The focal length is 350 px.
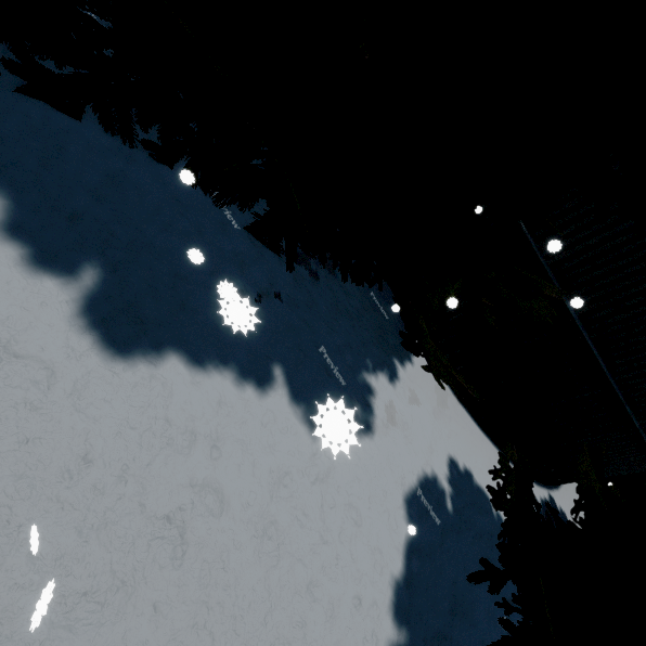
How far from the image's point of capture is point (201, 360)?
3.27 m

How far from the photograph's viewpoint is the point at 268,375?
3.84 meters

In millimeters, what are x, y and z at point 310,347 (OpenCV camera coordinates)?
(-163, 329, 4626)

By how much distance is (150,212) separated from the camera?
3601 mm

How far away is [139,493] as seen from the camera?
2.43m

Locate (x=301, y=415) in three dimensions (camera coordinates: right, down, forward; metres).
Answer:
(-0.24, 1.06, 3.96)

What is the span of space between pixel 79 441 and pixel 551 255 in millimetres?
7260

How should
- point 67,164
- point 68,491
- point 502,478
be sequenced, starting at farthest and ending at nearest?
point 502,478 > point 67,164 > point 68,491

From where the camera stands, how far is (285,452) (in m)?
3.55

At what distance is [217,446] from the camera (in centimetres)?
302

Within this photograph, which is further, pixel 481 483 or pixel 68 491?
pixel 481 483

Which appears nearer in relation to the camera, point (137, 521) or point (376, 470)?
point (137, 521)

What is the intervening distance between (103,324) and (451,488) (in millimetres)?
5745

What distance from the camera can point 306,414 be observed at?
401cm

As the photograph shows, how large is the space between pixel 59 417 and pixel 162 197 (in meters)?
2.51

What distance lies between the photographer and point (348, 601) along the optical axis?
3327 mm

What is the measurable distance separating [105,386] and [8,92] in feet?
8.97

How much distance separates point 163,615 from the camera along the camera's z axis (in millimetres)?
2226

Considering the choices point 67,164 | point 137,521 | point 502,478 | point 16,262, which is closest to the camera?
point 137,521

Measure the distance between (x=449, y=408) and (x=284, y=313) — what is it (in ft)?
15.4

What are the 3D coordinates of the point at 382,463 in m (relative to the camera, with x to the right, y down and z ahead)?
(0.81, 1.91, 4.70)

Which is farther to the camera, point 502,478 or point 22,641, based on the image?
point 502,478

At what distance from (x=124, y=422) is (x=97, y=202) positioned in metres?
2.03
